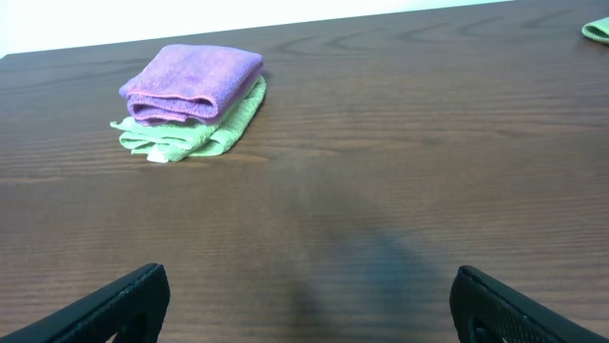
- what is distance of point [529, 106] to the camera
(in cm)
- About 34.2 cm
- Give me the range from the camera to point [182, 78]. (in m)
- About 0.311 m
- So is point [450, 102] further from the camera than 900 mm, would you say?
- No
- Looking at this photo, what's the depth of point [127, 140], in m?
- About 0.325 m
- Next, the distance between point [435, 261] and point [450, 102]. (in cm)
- About 20.9 cm
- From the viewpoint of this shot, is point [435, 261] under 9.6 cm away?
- No
